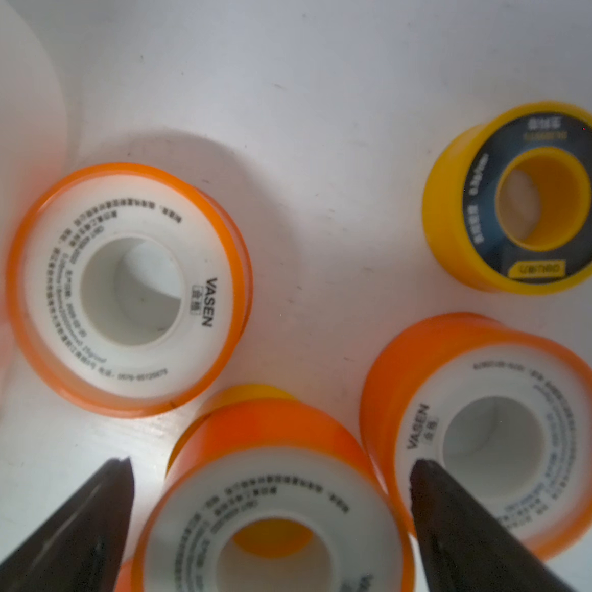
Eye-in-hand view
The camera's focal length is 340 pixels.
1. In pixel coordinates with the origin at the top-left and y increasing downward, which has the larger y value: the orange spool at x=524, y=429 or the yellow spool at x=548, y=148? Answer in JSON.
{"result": "the orange spool"}
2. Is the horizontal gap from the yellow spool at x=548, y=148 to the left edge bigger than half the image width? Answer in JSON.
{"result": "yes"}
